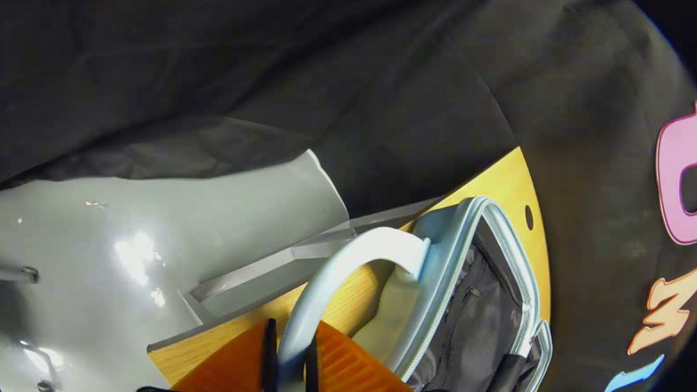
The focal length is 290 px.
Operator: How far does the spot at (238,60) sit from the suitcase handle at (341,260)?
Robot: 44cm
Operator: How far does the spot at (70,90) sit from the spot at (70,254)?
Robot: 60cm
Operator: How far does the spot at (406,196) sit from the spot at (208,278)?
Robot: 66cm
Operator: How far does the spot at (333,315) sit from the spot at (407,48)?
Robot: 67cm
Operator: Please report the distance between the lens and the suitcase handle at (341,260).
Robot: 13cm
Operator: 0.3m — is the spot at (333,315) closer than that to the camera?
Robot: yes
